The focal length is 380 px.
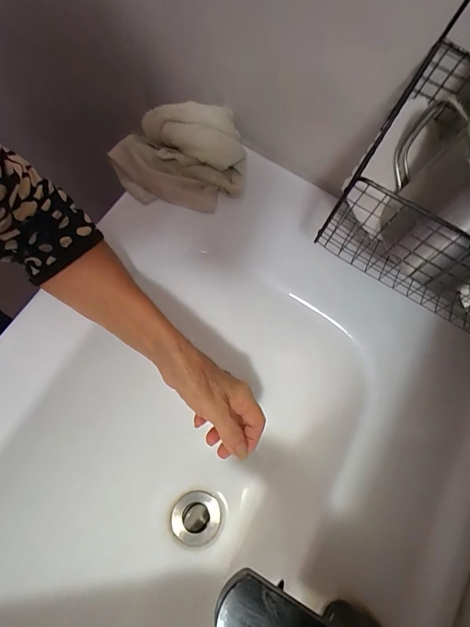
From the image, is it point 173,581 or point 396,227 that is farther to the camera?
point 173,581

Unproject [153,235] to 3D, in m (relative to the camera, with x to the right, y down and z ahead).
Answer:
(-0.091, -0.088, 0.427)

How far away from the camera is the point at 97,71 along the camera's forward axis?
501 mm

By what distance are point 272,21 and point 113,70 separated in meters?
0.24

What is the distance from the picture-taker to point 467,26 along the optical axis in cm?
27.0

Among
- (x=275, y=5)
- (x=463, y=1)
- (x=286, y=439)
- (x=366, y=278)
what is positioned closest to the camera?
(x=463, y=1)

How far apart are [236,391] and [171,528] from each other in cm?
23.2

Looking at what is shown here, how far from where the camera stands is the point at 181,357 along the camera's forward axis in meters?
0.34

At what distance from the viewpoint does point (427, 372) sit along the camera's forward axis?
0.40 metres

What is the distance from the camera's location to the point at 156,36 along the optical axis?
1.473 ft

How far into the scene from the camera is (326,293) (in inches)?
16.67

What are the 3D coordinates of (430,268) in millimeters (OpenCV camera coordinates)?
(139, -32, 272)

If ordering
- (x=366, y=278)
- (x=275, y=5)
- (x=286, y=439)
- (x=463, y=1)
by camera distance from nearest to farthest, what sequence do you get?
(x=463, y=1)
(x=275, y=5)
(x=366, y=278)
(x=286, y=439)

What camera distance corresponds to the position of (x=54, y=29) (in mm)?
490

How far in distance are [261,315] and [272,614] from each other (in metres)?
0.28

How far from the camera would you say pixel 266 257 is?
0.43 meters

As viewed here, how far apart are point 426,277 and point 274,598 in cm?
24.0

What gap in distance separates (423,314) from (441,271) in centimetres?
13.3

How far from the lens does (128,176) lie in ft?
1.43

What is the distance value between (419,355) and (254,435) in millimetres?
191

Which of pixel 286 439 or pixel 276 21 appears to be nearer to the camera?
pixel 276 21

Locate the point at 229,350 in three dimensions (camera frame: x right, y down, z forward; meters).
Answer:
(-0.007, 0.046, 0.473)

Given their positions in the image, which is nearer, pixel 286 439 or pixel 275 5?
pixel 275 5
